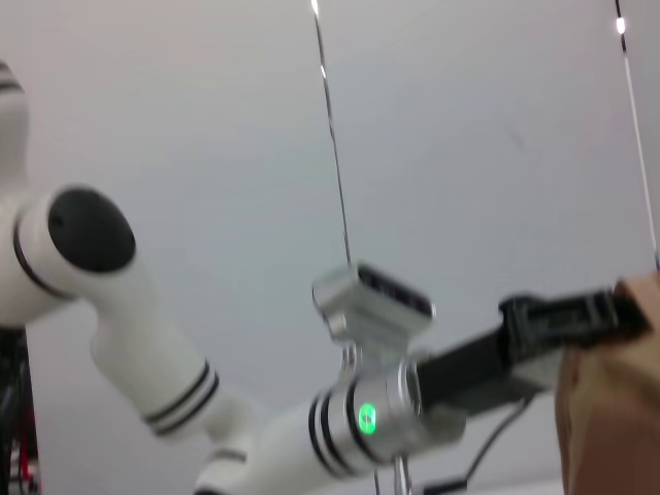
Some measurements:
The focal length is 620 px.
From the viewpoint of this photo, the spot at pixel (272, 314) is 31.2 inches away.
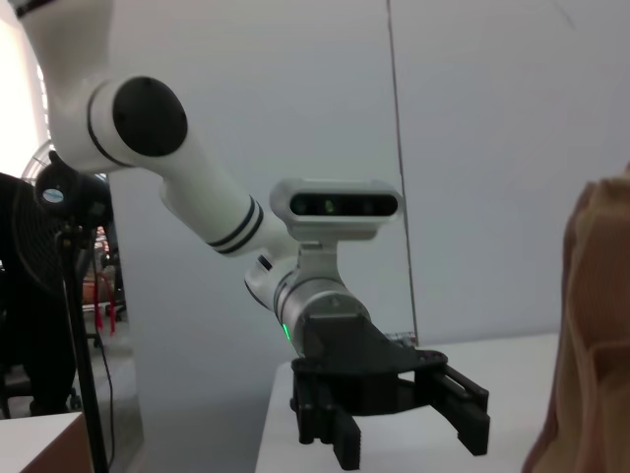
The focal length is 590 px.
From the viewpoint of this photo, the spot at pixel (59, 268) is 69.2 inches away.
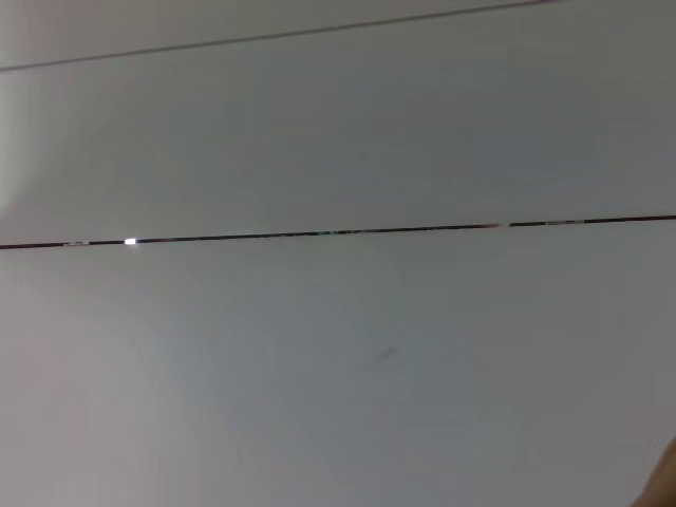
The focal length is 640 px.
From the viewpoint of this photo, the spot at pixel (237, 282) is 34.7 inches away.
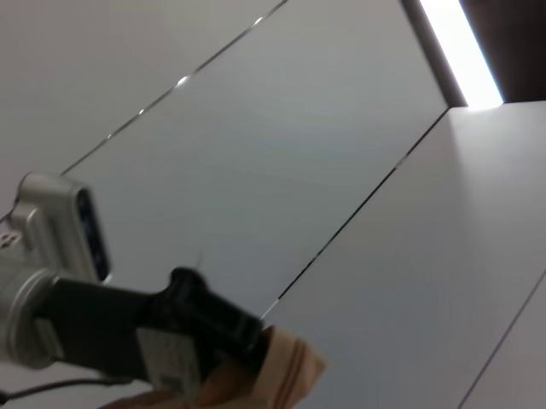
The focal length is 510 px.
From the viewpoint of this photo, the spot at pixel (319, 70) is 37.5 inches away.
